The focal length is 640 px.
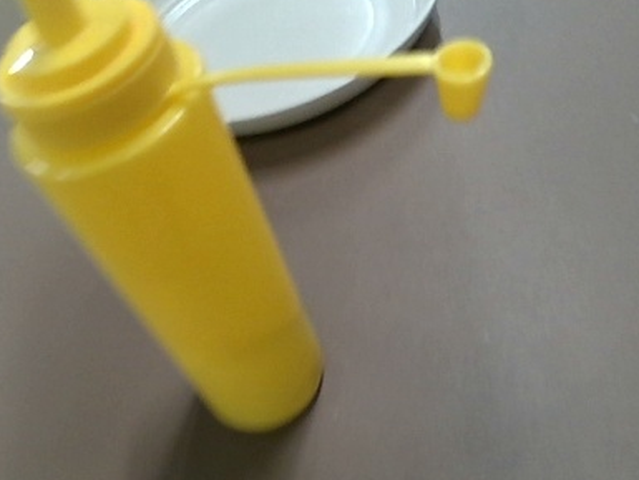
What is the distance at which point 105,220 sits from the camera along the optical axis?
13.1cm

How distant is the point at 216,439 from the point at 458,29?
0.239m

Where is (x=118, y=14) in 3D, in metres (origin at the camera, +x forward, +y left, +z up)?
(0.121, 0.038, 0.043)

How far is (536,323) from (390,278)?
0.055 meters

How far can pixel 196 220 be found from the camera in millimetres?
142

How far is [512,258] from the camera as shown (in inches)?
9.75

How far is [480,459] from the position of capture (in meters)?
0.203

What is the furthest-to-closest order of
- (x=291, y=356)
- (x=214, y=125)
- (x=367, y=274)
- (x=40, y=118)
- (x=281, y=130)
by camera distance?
(x=281, y=130) → (x=367, y=274) → (x=291, y=356) → (x=214, y=125) → (x=40, y=118)

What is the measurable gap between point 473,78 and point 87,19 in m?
0.072

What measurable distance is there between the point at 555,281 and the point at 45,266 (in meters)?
0.222

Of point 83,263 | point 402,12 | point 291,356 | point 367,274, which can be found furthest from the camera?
point 402,12

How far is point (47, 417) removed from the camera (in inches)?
9.55

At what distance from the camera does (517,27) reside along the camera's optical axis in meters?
0.332

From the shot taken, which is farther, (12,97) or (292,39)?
(292,39)

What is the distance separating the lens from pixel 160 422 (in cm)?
23.2

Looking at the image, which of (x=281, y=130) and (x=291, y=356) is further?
(x=281, y=130)

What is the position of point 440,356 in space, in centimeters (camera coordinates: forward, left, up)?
(22.8, -4.2, -4.1)

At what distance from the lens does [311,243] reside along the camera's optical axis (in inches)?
10.67

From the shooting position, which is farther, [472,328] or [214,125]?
[472,328]

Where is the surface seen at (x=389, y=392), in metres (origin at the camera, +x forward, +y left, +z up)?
(0.223, -0.024, -0.053)

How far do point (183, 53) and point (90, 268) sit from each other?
7.07 inches

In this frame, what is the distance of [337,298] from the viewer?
25.1cm

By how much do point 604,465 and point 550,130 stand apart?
0.474ft
